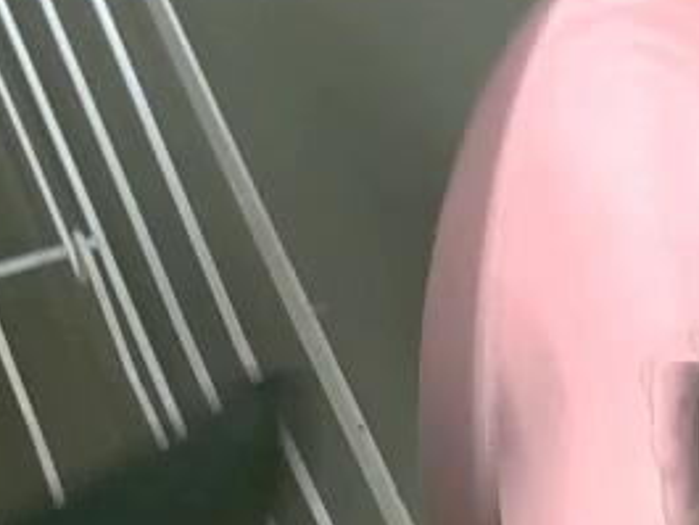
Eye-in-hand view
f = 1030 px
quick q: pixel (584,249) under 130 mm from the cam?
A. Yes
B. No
B. No
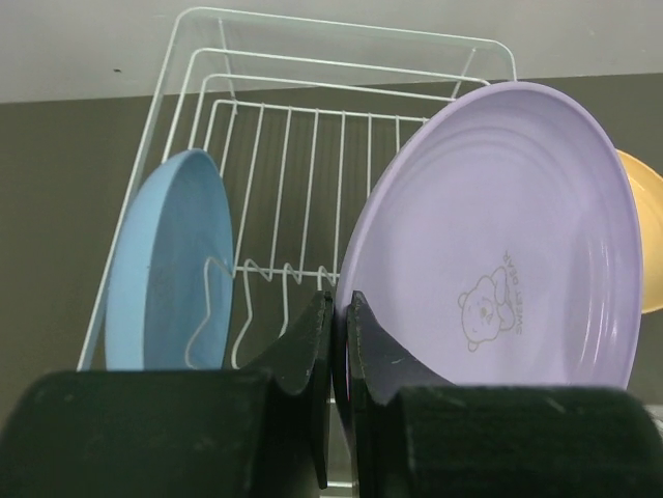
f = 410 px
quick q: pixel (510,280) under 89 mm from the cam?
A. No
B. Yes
A. No
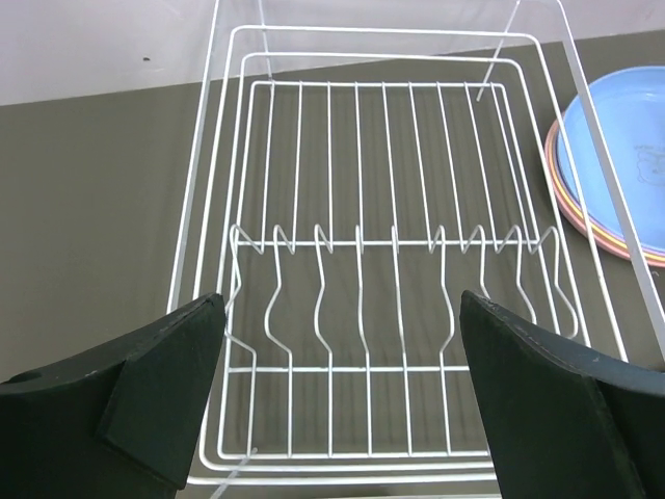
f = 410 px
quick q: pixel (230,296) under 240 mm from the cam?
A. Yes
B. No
B. No
